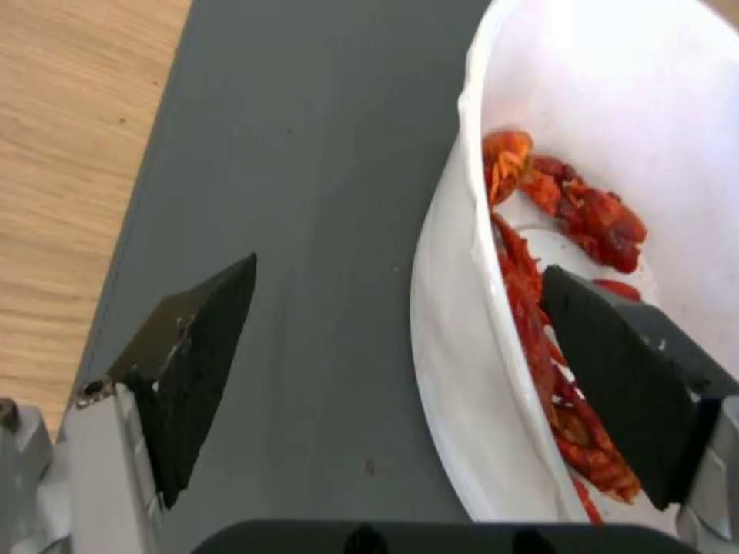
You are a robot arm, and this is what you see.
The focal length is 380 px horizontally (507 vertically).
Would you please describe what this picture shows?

A gripper with dark fingers is positioned over the side of a white container holding reddish-orange shell-like pieces, which sits on a dark grey mat on a wooden surface.

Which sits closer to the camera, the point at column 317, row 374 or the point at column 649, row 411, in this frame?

point at column 649, row 411

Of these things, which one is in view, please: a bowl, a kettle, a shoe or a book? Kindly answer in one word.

Bowl

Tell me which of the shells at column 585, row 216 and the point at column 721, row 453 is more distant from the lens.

shells at column 585, row 216

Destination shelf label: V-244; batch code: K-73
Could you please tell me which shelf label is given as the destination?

V-244

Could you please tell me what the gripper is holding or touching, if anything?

It seems to straddle the white container's rim

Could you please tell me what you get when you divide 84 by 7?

Dividing 84 by 7 gives 12.

